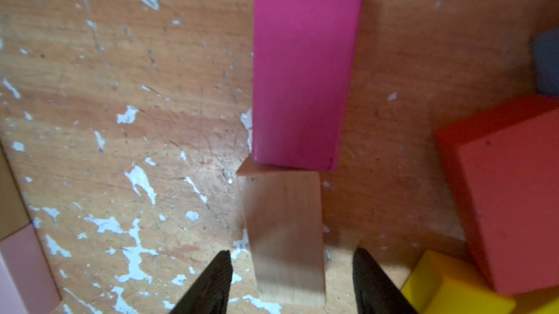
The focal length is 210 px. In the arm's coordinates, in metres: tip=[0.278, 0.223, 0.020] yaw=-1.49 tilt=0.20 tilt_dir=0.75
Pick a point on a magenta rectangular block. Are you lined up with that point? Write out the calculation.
Magenta rectangular block: at (304, 61)
Going straight down, the gripper lands at: (294, 262)
Error right in the picture ~ 0.003 m
Error up in the picture ~ 0.079 m
Picture right, in the arm's axes = (cos(yaw), sin(yaw)) = (cos(-1.49), sin(-1.49)) = (0.081, -0.997)
Picture up, in the arm's axes = (-sin(yaw), cos(yaw)) = (0.997, 0.081)
Move = error right * picture right + error up * picture up = 0.003 * (0.081, -0.997) + 0.079 * (0.997, 0.081) = (0.079, 0.003) m
New position = tip + move = (0.278, 0.223) + (0.079, 0.003) = (0.357, 0.226) m
Distance to move = sqrt(0.079**2 + 0.003**2) = 0.079 m
Lined up (within 0.02 m)? 0.079 >= 0.02, so no
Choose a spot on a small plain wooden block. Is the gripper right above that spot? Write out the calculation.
Small plain wooden block: at (284, 235)
Going straight down, the gripper lands at: (294, 262)
Error right in the picture ~ -0.003 m
Error up in the picture ~ 0.020 m
Picture right, in the arm's axes = (cos(yaw), sin(yaw)) = (cos(-1.49), sin(-1.49)) = (0.081, -0.997)
Picture up, in the arm's axes = (-sin(yaw), cos(yaw)) = (0.997, 0.081)
Move = error right * picture right + error up * picture up = -0.003 * (0.081, -0.997) + 0.020 * (0.997, 0.081) = (0.020, 0.005) m
New position = tip + move = (0.278, 0.223) + (0.020, 0.005) = (0.298, 0.228) m
Distance to move = sqrt(0.020**2 + 0.005**2) = 0.021 m
Lined up (within 0.02 m)? 0.021 >= 0.02, so no
